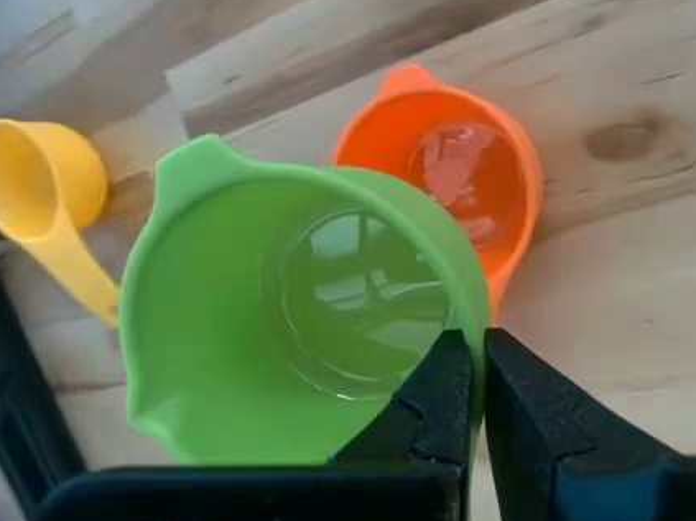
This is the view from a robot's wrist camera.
Prompt: Compute the depth difference, the yellow cup at pixel column 38, row 186 minus the spot at column 147, row 268.
Response: 237 mm.

Prompt: Who's farther from the camera here, the spot at column 568, row 147 or the spot at column 33, row 143?
Response: The spot at column 33, row 143.

Prompt: Check: the spot at column 639, row 285 nearer than 400 mm to camera? Reply YES or NO.
Response: YES.

Prompt: The spot at column 380, row 318 vs the spot at column 640, row 194, which is nearer the lens?
Response: The spot at column 380, row 318.

Prompt: Please report the distance between the lens and the spot at column 221, row 438.
Response: 134 mm.

Prompt: How much distance lies between the spot at column 147, row 268 and the spot at column 380, row 318, point to point?
Response: 57 mm.

